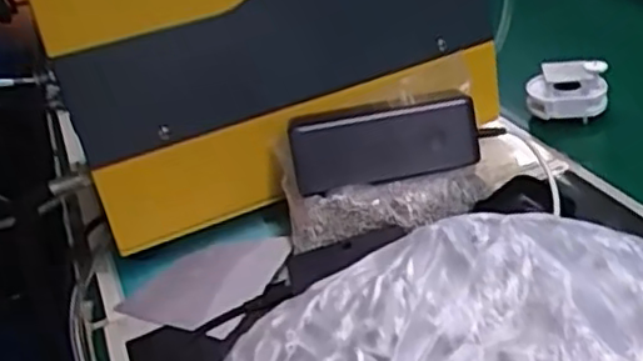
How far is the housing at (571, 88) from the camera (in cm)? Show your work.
Endpoints: (525, 91), (608, 91)
Actual size ~ 7.5 cm
Apparent size = 608 - 525 = 83 px
Focal length ~ 790 px
Depth = focal length * actual size / apparent size = 790 * 7.5 / 83 = 71.4 cm
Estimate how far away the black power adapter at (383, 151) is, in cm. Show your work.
Endpoints: (291, 158), (476, 125)
Actual size ~ 13.0 cm
Apparent size = sqrt((476 - 291)**2 + (158 - 125)**2) = 188 px
Depth = focal length * actual size / apparent size = 790 * 13.0 / 188 = 54.6 cm
